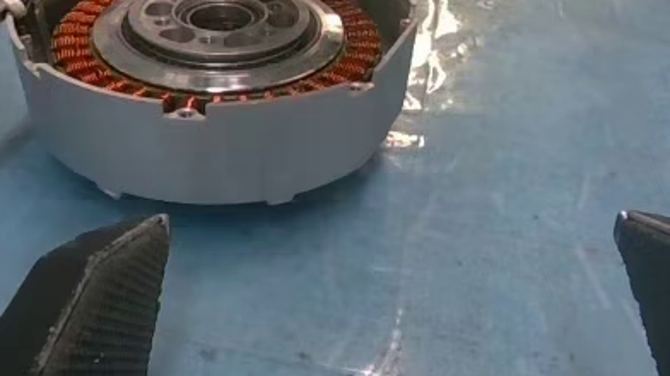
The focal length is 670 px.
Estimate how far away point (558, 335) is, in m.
0.13
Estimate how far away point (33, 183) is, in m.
0.15
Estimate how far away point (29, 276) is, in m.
0.07
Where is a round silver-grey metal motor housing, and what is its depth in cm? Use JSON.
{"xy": [260, 147], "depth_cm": 12.7}
